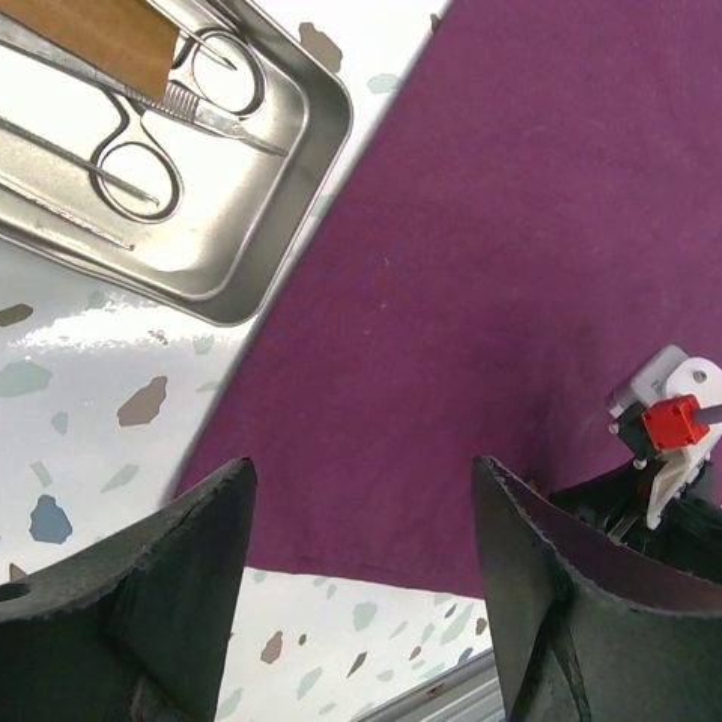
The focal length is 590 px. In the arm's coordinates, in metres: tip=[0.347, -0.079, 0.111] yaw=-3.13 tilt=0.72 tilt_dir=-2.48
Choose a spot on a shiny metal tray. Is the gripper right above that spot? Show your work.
Shiny metal tray: pixel (208, 262)
Spot straight below the gripper: (220, 339)
Gap right in the picture ~ -0.002 m
Gap up in the picture ~ 0.030 m
Picture right, in the arm's axes = (cos(yaw), sin(yaw)) = (cos(-3.13), sin(-3.13)) = (-1.000, -0.012)
Picture up, in the arm's axes = (-sin(yaw), cos(yaw)) = (0.012, -1.000)
Move = gap right * picture right + gap up * picture up = -0.002 * (-1.000, -0.012) + 0.030 * (0.012, -1.000) = (0.002, -0.030) m
New position = tip + move = (0.347, -0.079) + (0.002, -0.030) = (0.349, -0.109) m
Distance to move = sqrt(0.002**2 + (-0.030)**2) = 0.030 m
Lined up (within 0.02 m)? 0.030 >= 0.02, so no
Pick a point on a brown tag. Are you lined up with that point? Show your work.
Brown tag: pixel (121, 36)
Spot straight below the gripper: (220, 339)
Gap right in the picture ~ -0.021 m
Gap up in the picture ~ 0.099 m
Picture right, in the arm's axes = (cos(yaw), sin(yaw)) = (cos(-3.13), sin(-3.13)) = (-1.000, -0.012)
Picture up, in the arm's axes = (-sin(yaw), cos(yaw)) = (0.012, -1.000)
Move = gap right * picture right + gap up * picture up = -0.021 * (-1.000, -0.012) + 0.099 * (0.012, -1.000) = (0.022, -0.099) m
New position = tip + move = (0.347, -0.079) + (0.022, -0.099) = (0.369, -0.178) m
Distance to move = sqrt(0.022**2 + (-0.099)**2) = 0.101 m
Lined up (within 0.02 m)? 0.101 >= 0.02, so no
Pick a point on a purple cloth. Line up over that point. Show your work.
Purple cloth: pixel (558, 211)
Spot straight below the gripper: (220, 339)
Gap right in the picture ~ 0.185 m
Gap up in the picture ~ 0.031 m
Picture right, in the arm's axes = (cos(yaw), sin(yaw)) = (cos(-3.13), sin(-3.13)) = (-1.000, -0.012)
Picture up, in the arm's axes = (-sin(yaw), cos(yaw)) = (0.012, -1.000)
Move = gap right * picture right + gap up * picture up = 0.185 * (-1.000, -0.012) + 0.031 * (0.012, -1.000) = (-0.185, -0.033) m
New position = tip + move = (0.347, -0.079) + (-0.185, -0.033) = (0.162, -0.112) m
Distance to move = sqrt((-0.185)**2 + (-0.033)**2) = 0.188 m
Already lined up (within 0.02 m)? 0.188 >= 0.02, so no
